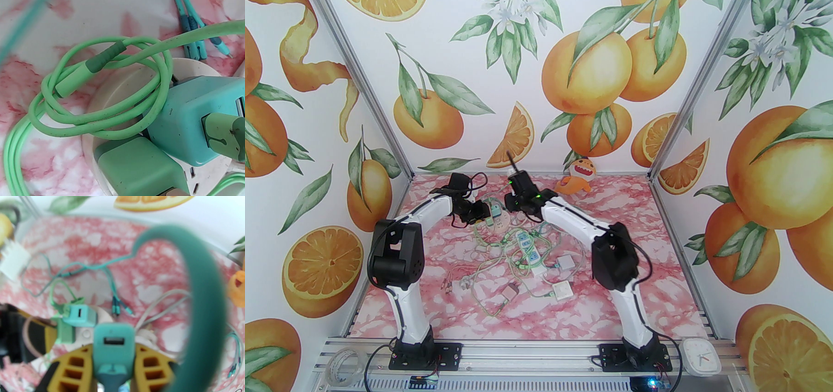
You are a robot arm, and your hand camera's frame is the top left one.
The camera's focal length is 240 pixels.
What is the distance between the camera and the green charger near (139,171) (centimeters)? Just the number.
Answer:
8.2
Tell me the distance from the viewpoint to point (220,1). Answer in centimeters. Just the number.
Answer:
16.8
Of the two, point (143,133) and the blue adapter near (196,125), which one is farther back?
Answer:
point (143,133)
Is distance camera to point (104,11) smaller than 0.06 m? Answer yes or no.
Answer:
no
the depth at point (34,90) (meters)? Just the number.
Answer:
0.129
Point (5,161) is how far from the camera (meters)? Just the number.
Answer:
0.126
